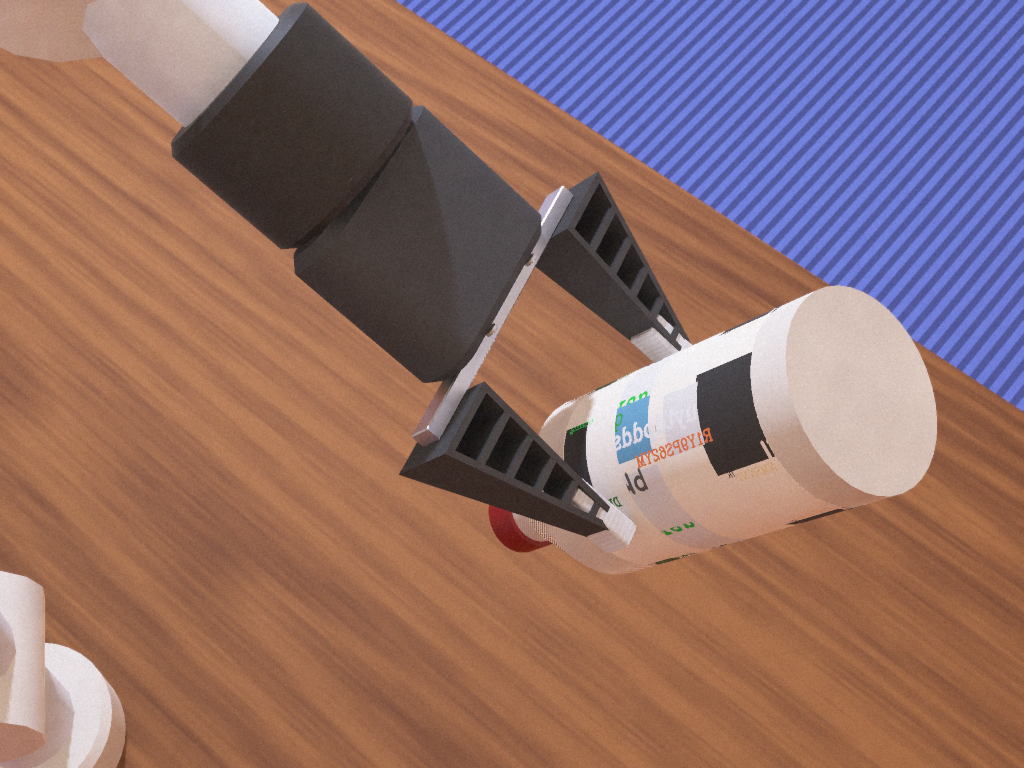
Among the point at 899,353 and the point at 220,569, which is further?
the point at 220,569

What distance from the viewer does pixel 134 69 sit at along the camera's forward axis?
1.505 ft

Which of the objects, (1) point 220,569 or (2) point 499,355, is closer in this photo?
(1) point 220,569

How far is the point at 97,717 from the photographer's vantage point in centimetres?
69.0

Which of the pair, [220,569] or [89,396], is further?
[89,396]

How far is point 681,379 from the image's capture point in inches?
19.43

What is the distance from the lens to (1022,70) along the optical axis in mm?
1975

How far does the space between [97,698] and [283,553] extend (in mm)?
119

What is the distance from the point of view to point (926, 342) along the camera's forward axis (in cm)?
177.7

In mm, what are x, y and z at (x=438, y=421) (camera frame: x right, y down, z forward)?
(-24, 12, 480)

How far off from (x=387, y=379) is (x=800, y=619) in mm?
252

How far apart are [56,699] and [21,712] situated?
2.62 inches

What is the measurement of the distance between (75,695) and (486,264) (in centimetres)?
33.2

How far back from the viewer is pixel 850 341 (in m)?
0.474

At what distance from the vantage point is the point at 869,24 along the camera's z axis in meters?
2.017

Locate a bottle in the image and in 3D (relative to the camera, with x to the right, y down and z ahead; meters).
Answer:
[746, 433], at (0.073, 0.015, 0.465)

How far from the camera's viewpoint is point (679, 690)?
0.728m

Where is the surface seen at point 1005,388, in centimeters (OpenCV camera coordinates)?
(57.6, 0.5, 174.6)
